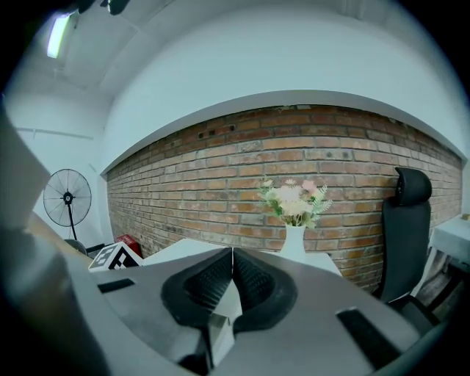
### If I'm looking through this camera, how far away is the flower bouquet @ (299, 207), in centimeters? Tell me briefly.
Somewhere near 25cm.

